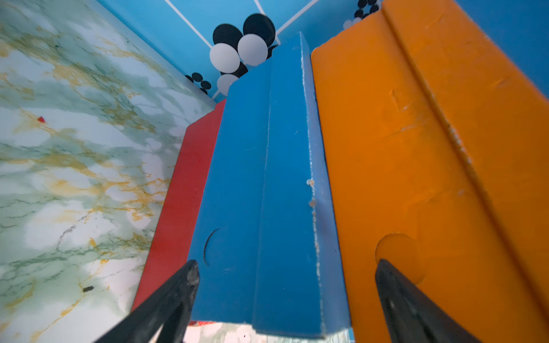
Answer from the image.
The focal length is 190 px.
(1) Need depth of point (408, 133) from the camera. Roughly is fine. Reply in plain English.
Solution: The camera sees point (408, 133) at a depth of 5 inches.
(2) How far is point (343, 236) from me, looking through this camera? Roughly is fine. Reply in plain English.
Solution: Point (343, 236) sits 5 inches from the camera.
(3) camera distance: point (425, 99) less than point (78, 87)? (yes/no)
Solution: yes
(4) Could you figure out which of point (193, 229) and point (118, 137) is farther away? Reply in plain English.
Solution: Seen from the camera, of point (193, 229) and point (118, 137) the further one is point (118, 137).
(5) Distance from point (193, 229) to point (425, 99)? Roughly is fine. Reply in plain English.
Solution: A string stretched from point (425, 99) to point (193, 229) would measure 9 inches.
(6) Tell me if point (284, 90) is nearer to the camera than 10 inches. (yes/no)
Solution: yes
